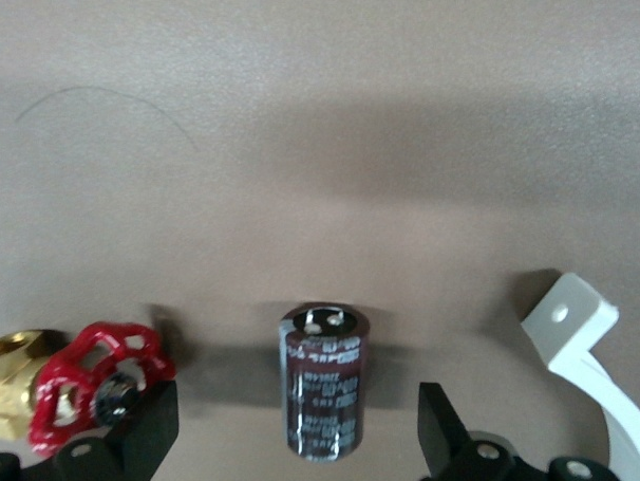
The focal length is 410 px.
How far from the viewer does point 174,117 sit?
13.6 cm

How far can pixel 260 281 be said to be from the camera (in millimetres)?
149

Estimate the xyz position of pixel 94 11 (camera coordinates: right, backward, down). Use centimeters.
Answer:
(-7.1, -12.9, -7.2)

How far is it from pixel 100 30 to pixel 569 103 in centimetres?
14.7

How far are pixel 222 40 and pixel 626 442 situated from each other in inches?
7.37

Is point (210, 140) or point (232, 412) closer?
point (210, 140)

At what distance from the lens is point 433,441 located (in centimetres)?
12.6

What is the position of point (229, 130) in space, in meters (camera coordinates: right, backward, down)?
(-0.030, -0.135, -0.036)

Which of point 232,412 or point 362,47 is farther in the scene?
point 232,412

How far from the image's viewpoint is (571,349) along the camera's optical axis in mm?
117

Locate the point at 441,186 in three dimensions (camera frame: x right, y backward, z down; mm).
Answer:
(40, -133, -17)

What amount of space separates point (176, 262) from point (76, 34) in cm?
8.0

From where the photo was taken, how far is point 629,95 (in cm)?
12.1

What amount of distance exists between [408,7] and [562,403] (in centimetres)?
14.8

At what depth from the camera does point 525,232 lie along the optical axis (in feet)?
0.441

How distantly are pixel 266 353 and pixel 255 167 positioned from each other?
0.071 meters

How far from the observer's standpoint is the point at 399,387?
155 millimetres

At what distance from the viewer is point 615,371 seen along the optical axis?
0.145 metres

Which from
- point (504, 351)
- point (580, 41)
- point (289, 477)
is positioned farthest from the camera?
point (289, 477)

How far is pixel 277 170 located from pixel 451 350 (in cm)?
9.0

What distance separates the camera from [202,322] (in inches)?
6.15

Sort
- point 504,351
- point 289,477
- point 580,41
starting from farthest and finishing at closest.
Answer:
point 289,477 > point 504,351 > point 580,41
